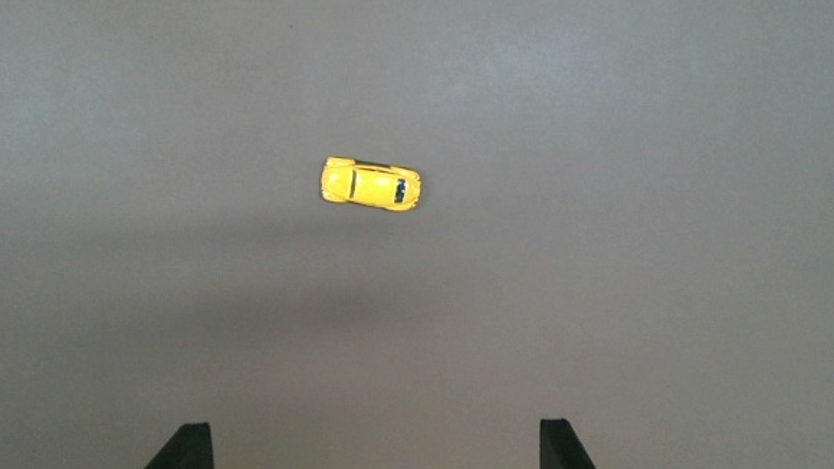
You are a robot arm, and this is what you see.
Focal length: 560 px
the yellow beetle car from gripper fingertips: 42.3 cm.
